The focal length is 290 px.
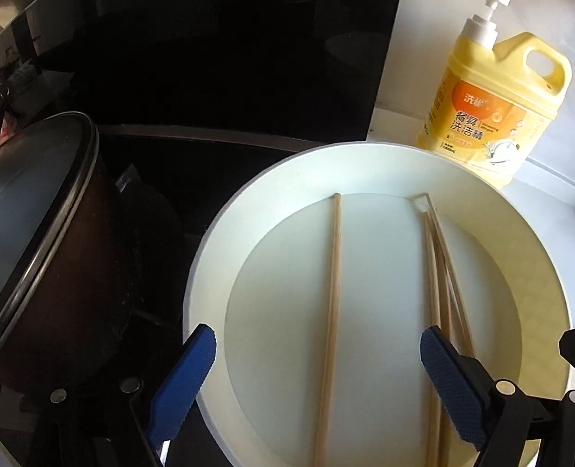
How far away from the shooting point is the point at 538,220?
0.290m

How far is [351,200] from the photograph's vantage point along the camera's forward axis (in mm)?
263

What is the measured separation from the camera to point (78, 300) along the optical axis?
0.364 feet

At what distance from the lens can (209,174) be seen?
12.63 inches

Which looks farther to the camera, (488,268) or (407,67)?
(407,67)

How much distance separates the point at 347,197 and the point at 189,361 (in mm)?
215

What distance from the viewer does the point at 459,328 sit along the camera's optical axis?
0.623ft

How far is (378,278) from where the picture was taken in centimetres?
21.9

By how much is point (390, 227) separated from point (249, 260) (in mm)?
129

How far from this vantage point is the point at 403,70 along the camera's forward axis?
0.297 meters

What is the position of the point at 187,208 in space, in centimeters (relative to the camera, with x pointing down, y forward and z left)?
(-2.8, 29.1, 10.8)

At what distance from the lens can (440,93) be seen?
244mm

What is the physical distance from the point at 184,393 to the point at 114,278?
9.7 centimetres

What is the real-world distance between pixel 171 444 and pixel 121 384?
159mm

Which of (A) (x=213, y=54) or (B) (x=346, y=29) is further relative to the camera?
(A) (x=213, y=54)

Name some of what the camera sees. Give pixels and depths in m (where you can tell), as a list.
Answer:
- white round basin [201,293]: 0.164 m
- glass lid [18,238]

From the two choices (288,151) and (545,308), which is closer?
(545,308)

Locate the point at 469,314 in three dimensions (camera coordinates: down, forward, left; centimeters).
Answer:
(6.8, 19.8, -15.4)
